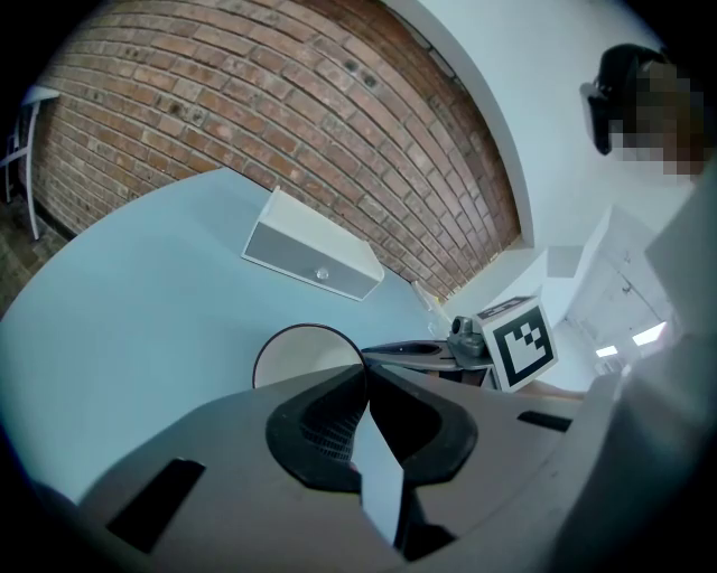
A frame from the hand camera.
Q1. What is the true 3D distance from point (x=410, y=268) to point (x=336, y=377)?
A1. 72.6cm.

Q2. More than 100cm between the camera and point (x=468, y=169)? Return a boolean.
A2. False

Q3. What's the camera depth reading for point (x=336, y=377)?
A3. 8.8cm.

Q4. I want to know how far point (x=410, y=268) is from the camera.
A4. 76.0cm.

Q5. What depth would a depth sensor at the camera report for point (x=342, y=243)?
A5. 31.1cm.

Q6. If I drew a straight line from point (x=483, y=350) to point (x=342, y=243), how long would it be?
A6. 27.2cm.

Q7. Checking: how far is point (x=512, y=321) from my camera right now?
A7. 10.3cm.

